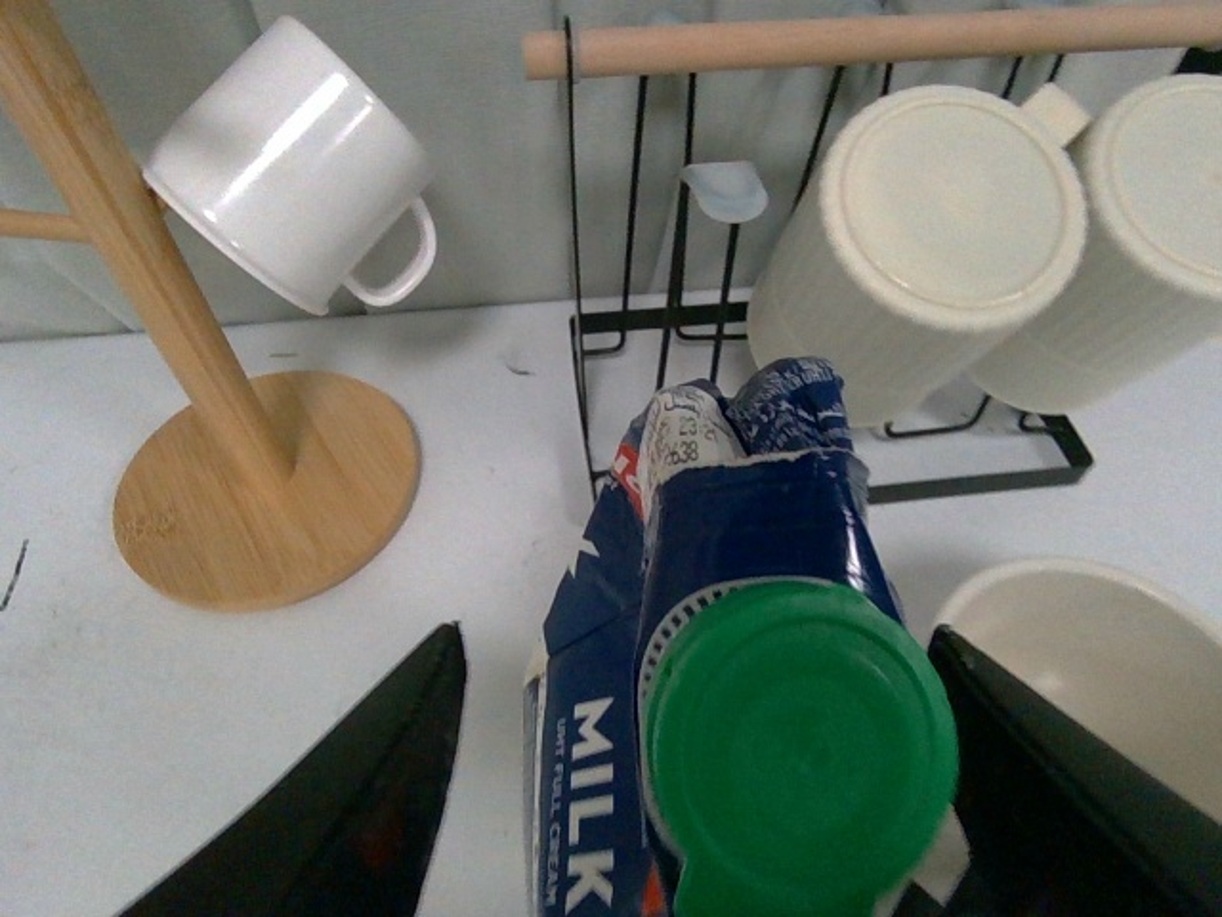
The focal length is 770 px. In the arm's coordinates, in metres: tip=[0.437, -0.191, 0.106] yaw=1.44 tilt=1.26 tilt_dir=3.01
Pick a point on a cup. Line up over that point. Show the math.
Cup: at (291, 167)
Going straight down, the gripper lands at: (677, 631)
Error right in the picture ≈ -0.105 m
Error up in the picture ≈ 0.166 m
Picture right, in the arm's axes = (cos(yaw), sin(yaw)) = (cos(1.44), sin(1.44)) = (0.130, 0.991)
Picture up, in the arm's axes = (-sin(yaw), cos(yaw)) = (-0.991, 0.130)
Move = error right × picture right + error up × picture up = -0.105 × (0.130, 0.991) + 0.166 × (-0.991, 0.130) = (-0.178, -0.082) m
Goal = tip + move = (0.437, -0.191) + (-0.178, -0.082) = (0.259, -0.273) m
Distance to move = √((-0.178)² + (-0.082)²) = 0.196 m
Lined up to begin with (within 0.02 m)? 0.196 ≥ 0.02, so no
